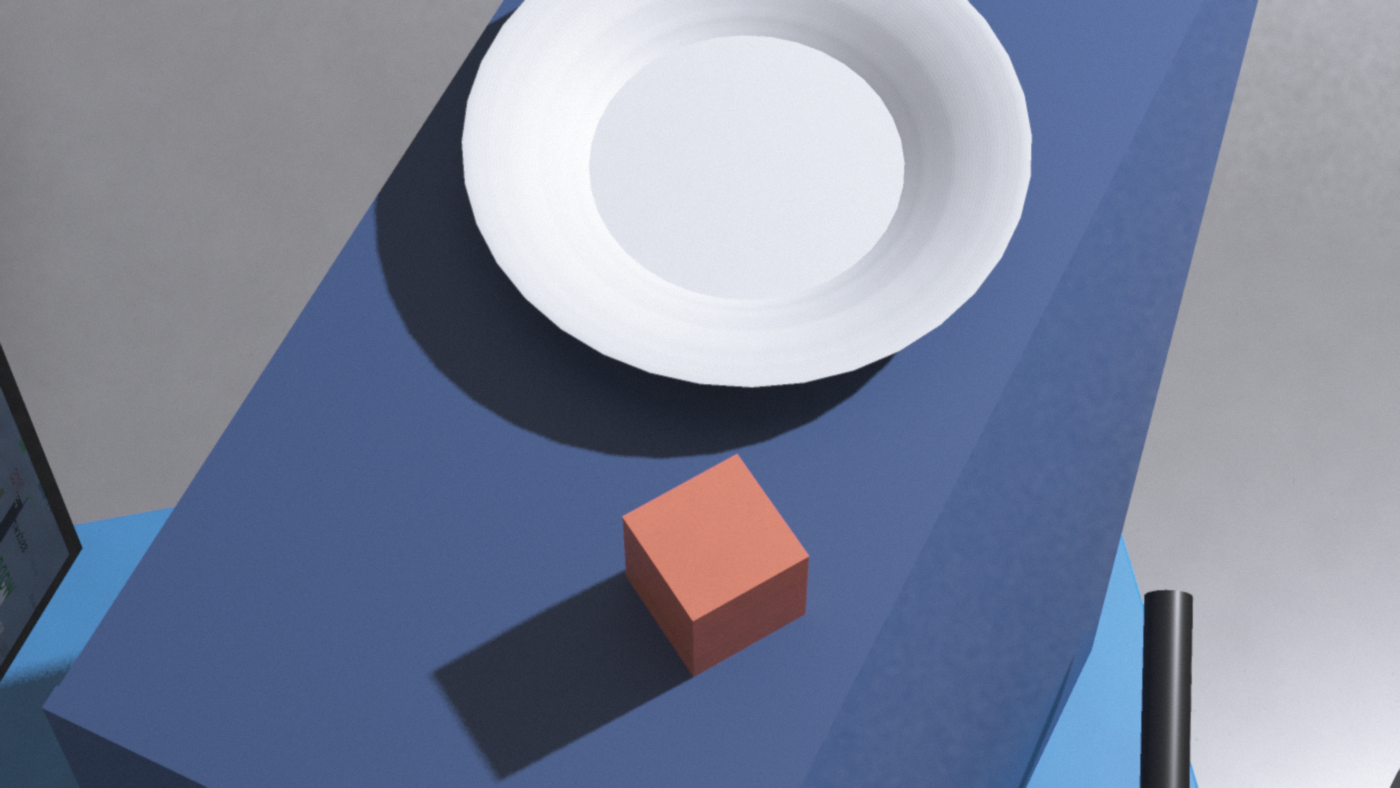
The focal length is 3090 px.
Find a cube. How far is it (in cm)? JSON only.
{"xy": [715, 564], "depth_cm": 77.9}
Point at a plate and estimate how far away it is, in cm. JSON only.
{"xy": [747, 176], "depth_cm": 87.2}
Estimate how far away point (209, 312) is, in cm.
266.2
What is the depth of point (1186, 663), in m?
1.368
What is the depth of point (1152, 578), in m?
2.534
